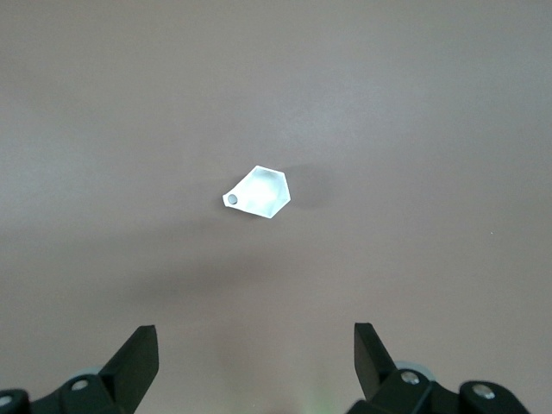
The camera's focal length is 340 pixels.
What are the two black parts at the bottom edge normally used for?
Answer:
Gripping and picking up objects
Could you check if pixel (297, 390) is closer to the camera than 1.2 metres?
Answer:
Yes
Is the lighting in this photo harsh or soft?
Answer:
Mostly soft, with faint shadows
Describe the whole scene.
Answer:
A small, pale, angular piece with a round hole or dark spot near one corner sits on a plain grey surface. Two black gripper fingers with metal screws reach in from the bottom corners. The rest of the surface is mostly bare, with soft shadows and faint reflections.
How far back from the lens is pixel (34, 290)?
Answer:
Around 0.662 metres
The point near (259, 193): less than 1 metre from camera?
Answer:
Yes
